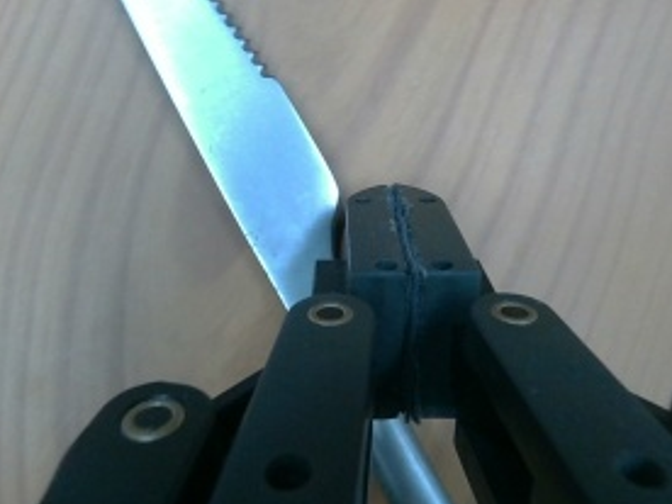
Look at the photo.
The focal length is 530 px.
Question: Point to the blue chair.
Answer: no blue chair in view

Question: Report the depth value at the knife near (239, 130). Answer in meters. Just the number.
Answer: 0.108

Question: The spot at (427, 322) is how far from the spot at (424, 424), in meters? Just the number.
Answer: 0.029

